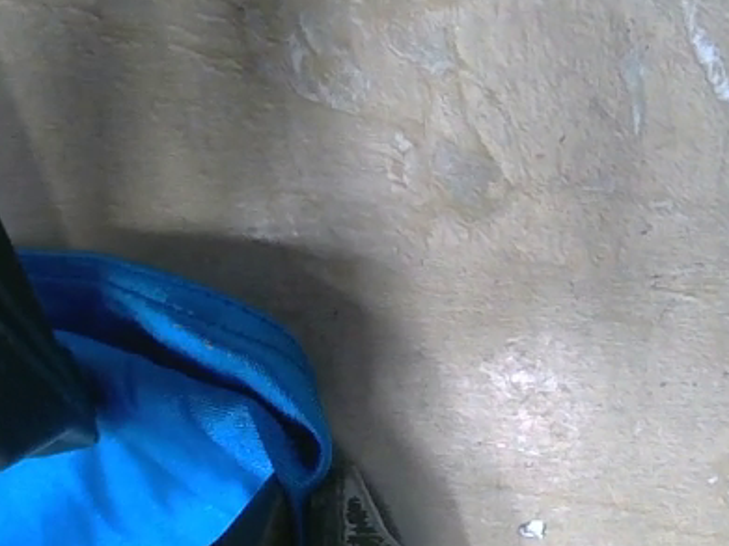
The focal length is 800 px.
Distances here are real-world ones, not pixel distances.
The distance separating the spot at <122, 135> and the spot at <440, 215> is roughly 6 centimetres.
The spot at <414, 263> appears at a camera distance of 15 centimetres.
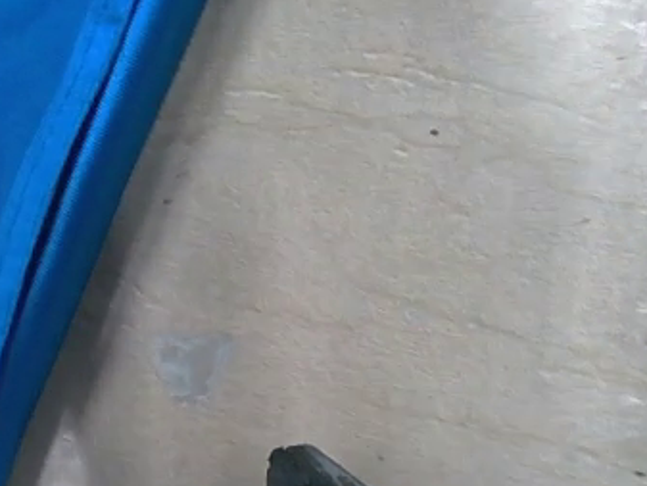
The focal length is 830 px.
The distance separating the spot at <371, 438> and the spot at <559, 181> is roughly 6 centimetres.
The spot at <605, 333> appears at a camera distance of 17 centimetres.
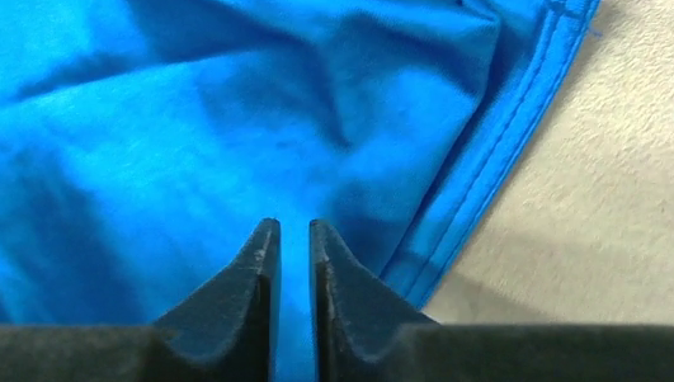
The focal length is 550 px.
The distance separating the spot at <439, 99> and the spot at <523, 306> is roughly 6 centimetres.
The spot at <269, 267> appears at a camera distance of 11 centimetres.
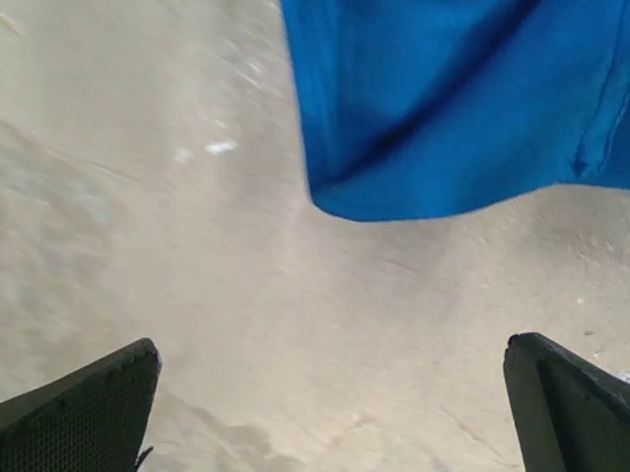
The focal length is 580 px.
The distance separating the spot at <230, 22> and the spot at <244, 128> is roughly 3 centimetres.
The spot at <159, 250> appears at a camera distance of 21 centimetres.
